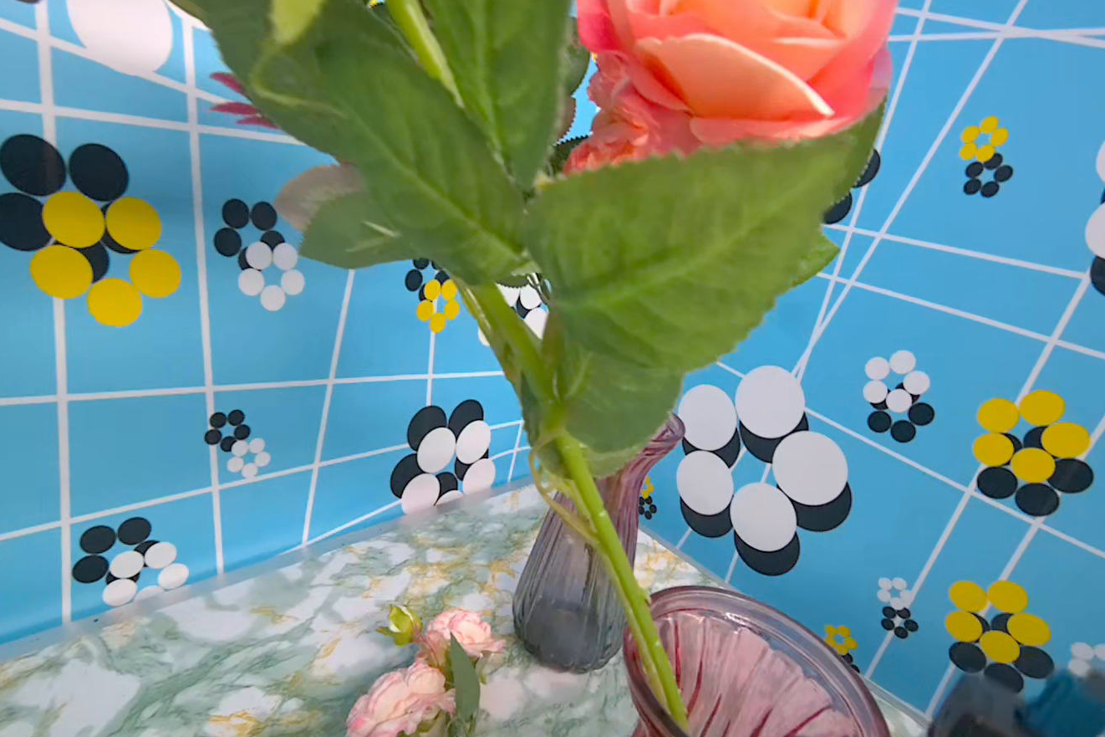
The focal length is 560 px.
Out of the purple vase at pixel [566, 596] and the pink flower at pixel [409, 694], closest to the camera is the pink flower.
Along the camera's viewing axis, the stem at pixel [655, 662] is 20.1 cm out.
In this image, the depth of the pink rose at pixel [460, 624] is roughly 43.4 cm.
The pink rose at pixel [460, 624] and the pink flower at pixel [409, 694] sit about 6.9 cm from each other.
